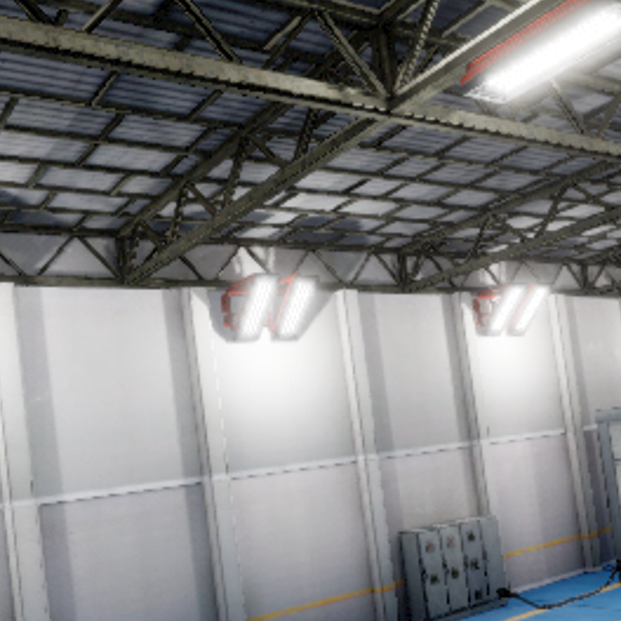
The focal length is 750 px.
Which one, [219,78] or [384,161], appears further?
[384,161]

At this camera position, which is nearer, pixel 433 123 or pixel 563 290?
pixel 433 123

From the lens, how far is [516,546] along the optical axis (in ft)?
65.4

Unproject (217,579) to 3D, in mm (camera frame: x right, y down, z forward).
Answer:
(-1879, 5424, 14322)

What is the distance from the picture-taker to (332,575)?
16.2 meters

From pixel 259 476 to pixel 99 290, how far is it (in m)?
5.08

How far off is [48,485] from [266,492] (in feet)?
15.6

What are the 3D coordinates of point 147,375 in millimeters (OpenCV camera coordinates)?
(-3280, 1340, 14637)

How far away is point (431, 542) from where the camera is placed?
17.3 m

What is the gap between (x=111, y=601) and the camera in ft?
42.9

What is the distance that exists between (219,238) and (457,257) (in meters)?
7.36

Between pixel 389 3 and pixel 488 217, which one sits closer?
pixel 389 3

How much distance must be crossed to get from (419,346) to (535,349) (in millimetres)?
4517

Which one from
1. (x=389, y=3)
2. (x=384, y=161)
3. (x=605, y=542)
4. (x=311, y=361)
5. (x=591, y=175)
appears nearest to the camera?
(x=389, y=3)

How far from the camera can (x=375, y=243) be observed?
18977mm

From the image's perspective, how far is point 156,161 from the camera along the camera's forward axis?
12127mm

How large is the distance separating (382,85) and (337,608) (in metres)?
11.5

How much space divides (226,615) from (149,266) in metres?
6.96

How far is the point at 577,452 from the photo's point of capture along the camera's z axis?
21.9 metres

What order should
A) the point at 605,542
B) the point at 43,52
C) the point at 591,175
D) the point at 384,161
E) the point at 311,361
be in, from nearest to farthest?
the point at 43,52
the point at 384,161
the point at 591,175
the point at 311,361
the point at 605,542

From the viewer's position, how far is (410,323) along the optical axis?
762 inches

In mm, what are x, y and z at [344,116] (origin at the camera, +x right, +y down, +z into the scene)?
(426, -2732, 11685)

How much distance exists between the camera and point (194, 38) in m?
9.03
